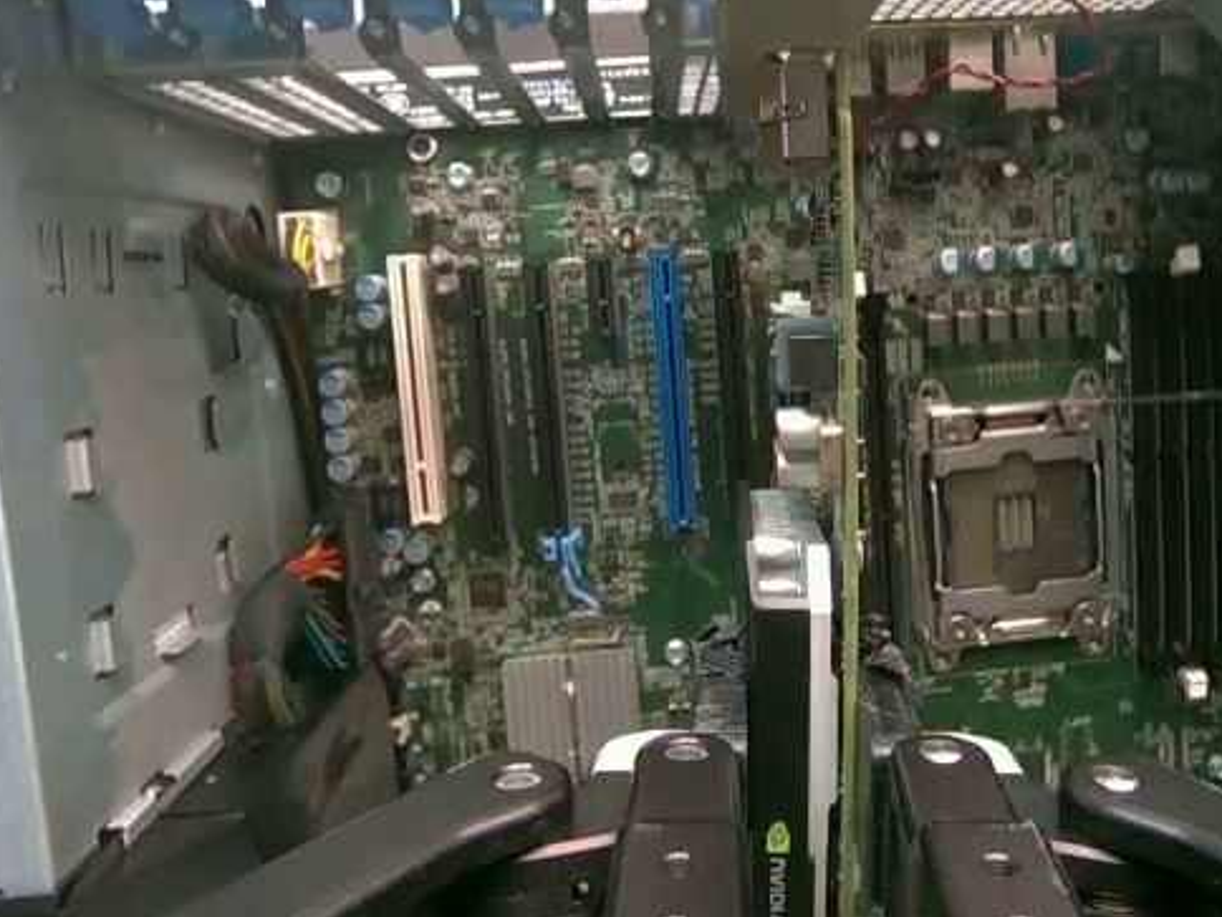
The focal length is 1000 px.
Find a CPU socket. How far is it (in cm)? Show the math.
Position in the image: (1016, 554)
Opposite edges: (1007, 405), (1022, 639)
Size in pixels = sqrt((1022 - 1007)^2 + (639 - 405)^2) = 234 px
Physical size ≈ 8.3 cm
Depth = focal length * physical size / size in pixels = 1000 * 8.3 / 234 = 35.5 cm
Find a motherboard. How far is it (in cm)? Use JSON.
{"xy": [579, 344], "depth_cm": 33.1}
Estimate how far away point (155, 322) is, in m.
0.240
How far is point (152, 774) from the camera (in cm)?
22.3
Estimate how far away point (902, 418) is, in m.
0.340
